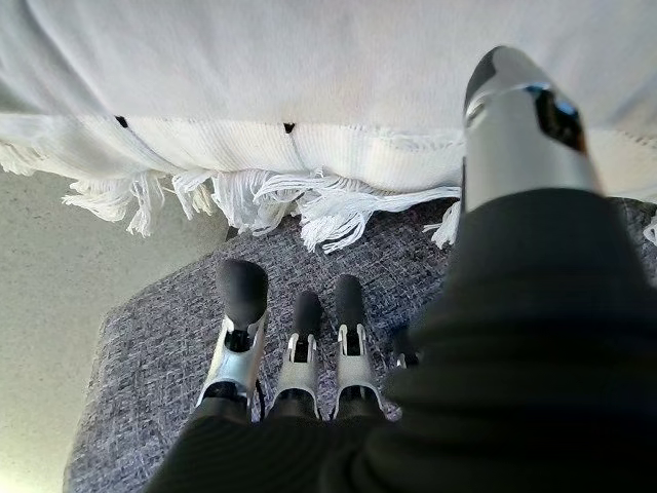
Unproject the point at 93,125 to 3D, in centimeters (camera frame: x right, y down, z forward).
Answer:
(-13.0, -7.1, 17.8)

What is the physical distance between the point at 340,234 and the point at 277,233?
67mm

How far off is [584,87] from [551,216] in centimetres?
9.3

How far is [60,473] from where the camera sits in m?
0.57

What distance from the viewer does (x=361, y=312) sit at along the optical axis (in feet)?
0.51

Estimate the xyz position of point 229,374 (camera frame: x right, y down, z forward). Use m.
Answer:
(-0.033, 0.041, 0.107)

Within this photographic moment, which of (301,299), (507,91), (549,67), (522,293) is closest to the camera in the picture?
(522,293)

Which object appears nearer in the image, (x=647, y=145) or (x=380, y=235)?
(x=647, y=145)

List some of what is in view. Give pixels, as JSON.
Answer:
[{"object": "sofa fabric", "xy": [155, 339]}, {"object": "cushion", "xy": [308, 72]}]

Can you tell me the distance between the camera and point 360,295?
16.5 cm

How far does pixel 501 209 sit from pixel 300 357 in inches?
4.43

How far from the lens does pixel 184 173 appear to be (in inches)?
8.43

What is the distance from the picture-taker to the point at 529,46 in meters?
0.10

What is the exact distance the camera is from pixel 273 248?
0.745 ft

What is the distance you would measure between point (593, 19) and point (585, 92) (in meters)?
0.02

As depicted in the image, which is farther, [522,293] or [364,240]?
[364,240]

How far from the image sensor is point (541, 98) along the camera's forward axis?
0.06 m

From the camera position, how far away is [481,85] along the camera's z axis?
0.07 m
